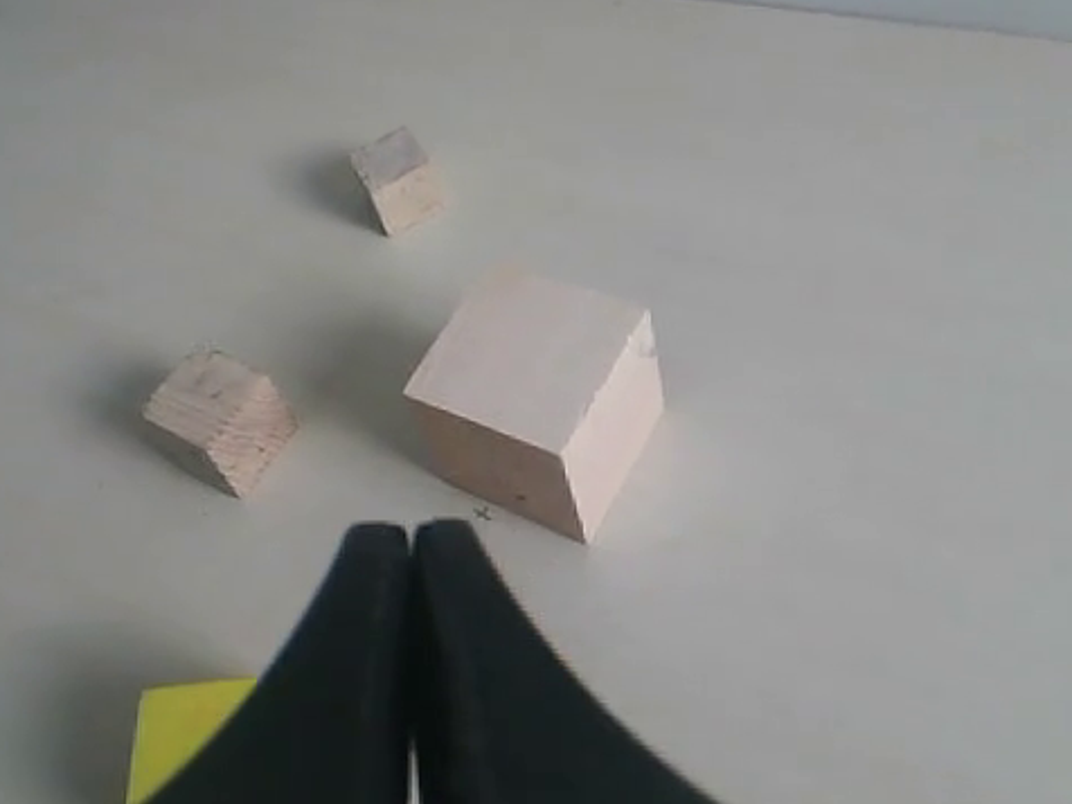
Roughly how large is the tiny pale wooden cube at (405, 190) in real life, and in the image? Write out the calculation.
True size ~ 5.3 cm
Edge pixels: (380, 140), (420, 221)
Size in pixels = sqrt((420 - 380)**2 + (221 - 140)**2) = 90 px
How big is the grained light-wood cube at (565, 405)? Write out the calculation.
True size ~ 10.9 cm
Edge pixels: (435, 340), (643, 444)
Size in pixels = sqrt((643 - 435)**2 + (444 - 340)**2) = 233 px
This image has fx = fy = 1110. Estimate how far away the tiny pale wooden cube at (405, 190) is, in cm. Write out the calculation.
Depth = focal length * true size / size in pixels = 1110 * 5.3 / 90 = 65.4 cm
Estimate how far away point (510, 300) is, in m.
0.498
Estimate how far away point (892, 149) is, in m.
0.601
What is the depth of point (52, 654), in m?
0.537
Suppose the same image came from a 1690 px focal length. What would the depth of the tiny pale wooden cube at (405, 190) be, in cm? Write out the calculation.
Depth = focal length * true size / size in pixels = 1690 * 5.3 / 90 = 99.5 cm
